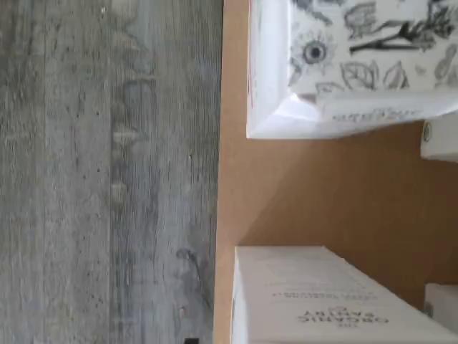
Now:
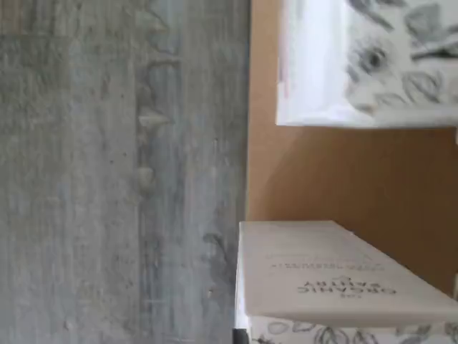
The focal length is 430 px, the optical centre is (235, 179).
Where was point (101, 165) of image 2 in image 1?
[74, 180]
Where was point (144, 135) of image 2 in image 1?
[118, 151]
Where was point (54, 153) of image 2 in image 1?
[27, 169]
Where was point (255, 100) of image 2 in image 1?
[226, 115]
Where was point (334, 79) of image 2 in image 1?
[283, 74]
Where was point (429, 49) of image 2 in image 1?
[366, 42]
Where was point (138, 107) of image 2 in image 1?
[113, 123]
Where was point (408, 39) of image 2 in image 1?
[346, 33]
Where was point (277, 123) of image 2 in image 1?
[247, 136]
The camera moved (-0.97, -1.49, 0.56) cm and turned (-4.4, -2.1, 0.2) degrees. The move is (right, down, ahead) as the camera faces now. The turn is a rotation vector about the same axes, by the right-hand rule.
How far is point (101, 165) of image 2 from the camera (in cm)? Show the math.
Match in image 1: (74, 180)
Lens distortion: small
Corrected for the turn = (74, 180) rotated by (4.4, 2.1, -0.2) degrees = (91, 148)
Parallax in y = 148 - 165 = -17 px
Pixels from centre = 148 - 179 = -31 px
Depth = (focal length * move down - pixels from centre * move ahead) / parallax = (430 * (-1.49) - (-31) * 0.56) / (-17) = (-640.7 - (-17.36)) / (-17) = -623.34 / (-17) = 36.7 cm
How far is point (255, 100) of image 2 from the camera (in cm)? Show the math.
Match in image 1: (226, 115)
Lens distortion: small
Corrected for the turn = (226, 115) rotated by (4.4, 2.1, -0.2) degrees = (241, 81)
Parallax in y = 81 - 100 = -19 px
Pixels from centre = 81 - 179 = -98 px
Depth = (focal length * move down - pixels from centre * move ahead) / parallax = (430 * (-1.49) - (-98) * 0.56) / (-19) = (-640.7 - (-54.88)) / (-19) = -585.82 / (-19) = 30.8 cm
